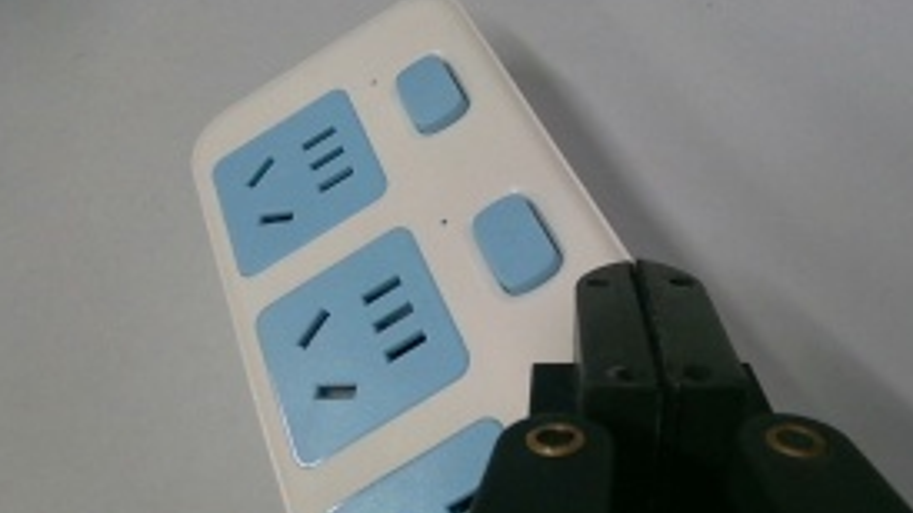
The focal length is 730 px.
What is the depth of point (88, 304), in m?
0.193
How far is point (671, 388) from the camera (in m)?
0.073
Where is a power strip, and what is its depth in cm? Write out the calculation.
Location: (411, 231)
Opposite edges: (252, 375), (565, 166)
Apparent span = sqrt((565 - 252)^2 + (375 - 166)^2) = 376 px
True span: about 6.8 cm
Depth = focal length * true span / apparent span = 730 * 6.8 / 376 = 13.2 cm
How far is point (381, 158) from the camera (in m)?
0.144
